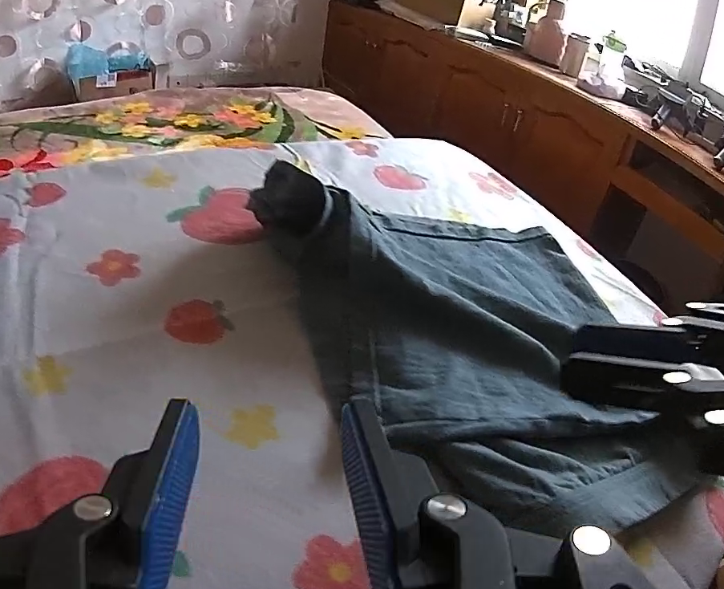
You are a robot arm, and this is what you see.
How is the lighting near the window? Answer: Very bright, overexposed
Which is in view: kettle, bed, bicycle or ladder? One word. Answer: Bed
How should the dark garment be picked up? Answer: Pinch a raised fold or edge of the fabric gently and lift slowly so it doesn't drag the sheet.
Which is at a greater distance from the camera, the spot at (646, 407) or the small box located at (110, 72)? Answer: small box located at (110, 72)
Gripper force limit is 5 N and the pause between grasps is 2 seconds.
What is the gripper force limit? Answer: The gripper force limit is 5 N.
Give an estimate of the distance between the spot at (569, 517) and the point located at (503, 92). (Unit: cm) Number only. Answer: 153.8
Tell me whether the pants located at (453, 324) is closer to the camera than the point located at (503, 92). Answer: yes
